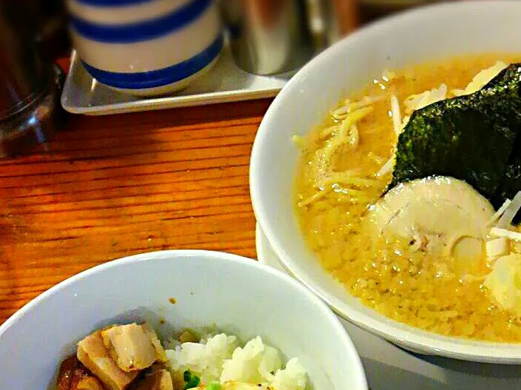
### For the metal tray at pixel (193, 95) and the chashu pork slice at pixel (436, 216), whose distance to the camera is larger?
The metal tray, by depth.

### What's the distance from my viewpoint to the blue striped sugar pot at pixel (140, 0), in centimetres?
I'd estimate 48.6 cm.

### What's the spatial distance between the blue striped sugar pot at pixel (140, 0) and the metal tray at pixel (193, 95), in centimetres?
My estimate is 5.1 cm.

